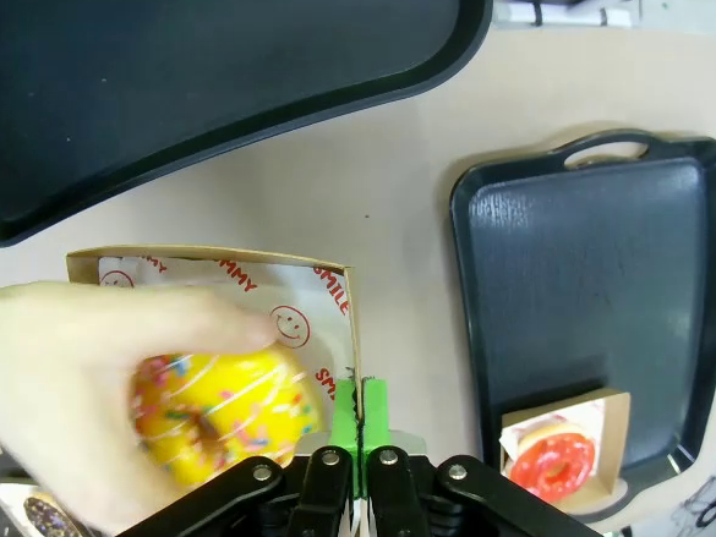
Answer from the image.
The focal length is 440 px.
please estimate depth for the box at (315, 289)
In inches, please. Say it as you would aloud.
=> Six inches
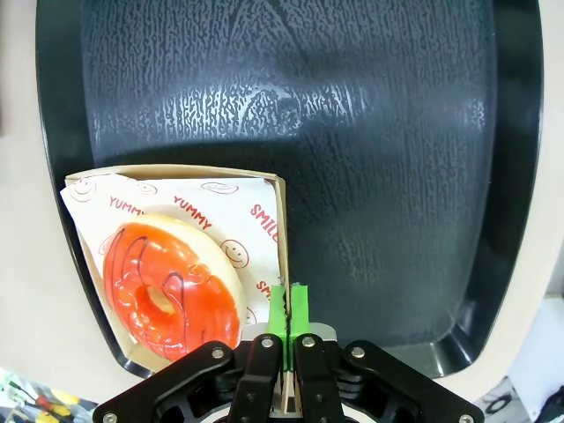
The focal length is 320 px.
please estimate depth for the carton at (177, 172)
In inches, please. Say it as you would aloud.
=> Six inches
